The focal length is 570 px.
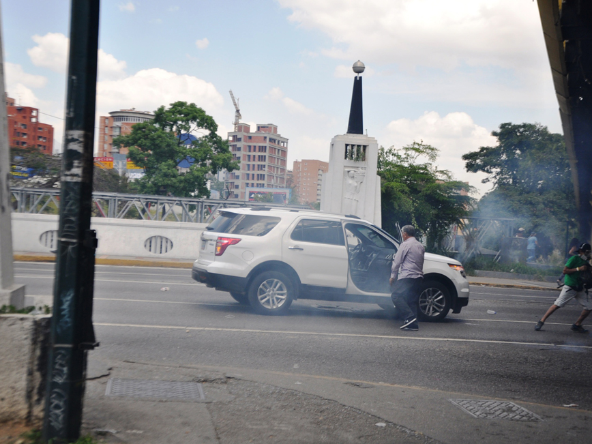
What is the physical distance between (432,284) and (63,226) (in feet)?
26.2

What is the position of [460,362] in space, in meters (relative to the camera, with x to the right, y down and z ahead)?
(2.22, 1.90, 7.66)

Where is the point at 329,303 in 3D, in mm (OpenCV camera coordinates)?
(722, 1784, 12388)

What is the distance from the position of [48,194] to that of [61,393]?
21.5 metres

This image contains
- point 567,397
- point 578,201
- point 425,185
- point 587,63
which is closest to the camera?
point 567,397

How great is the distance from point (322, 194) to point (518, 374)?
15816mm

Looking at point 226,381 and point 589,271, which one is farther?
point 589,271

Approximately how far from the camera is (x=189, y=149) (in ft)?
169

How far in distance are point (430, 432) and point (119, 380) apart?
2.93 m

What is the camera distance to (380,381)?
6.43 m

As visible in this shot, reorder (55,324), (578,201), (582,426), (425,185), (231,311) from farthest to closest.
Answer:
(578,201) > (425,185) > (231,311) > (582,426) > (55,324)

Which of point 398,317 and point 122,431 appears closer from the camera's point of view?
point 122,431

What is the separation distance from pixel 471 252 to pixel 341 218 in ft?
61.5

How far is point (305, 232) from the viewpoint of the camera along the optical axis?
1026 cm

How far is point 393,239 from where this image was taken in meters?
10.9

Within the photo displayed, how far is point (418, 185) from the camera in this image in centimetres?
2709

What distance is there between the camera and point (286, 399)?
534 cm

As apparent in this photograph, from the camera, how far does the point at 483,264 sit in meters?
25.7

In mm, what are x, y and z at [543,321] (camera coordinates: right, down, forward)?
(4537, 1827, 10413)

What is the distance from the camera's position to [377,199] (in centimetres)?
2218

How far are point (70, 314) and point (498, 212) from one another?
38.0 meters

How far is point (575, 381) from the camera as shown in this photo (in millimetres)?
7140

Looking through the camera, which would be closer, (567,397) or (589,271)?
(567,397)
